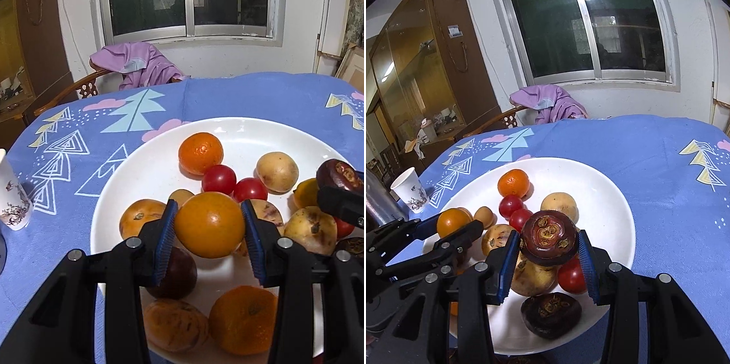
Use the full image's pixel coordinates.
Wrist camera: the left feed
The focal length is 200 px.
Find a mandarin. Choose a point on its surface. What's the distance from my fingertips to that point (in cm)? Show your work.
Where the fingertips would meet: pixel (208, 208), depth ≈ 13.1 cm
Mandarin: pixel (200, 153), depth ≈ 19.2 cm
Ahead = object depth - fingertip depth = 19.2 - 13.1 = 6.1 cm
Right of the fingertips ≈ -0.7 cm
Down from the fingertips ≈ -3.7 cm
Total distance = sqrt(ahead^2 + right^2 + down^2) = sqrt(6.1^2 + (-0.7)^2 + (-3.7)^2) = 7.2 cm
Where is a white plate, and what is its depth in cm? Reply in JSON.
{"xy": [147, 166], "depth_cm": 20.3}
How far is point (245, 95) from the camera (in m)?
0.364
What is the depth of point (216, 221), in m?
0.093
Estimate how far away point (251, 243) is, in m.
0.089
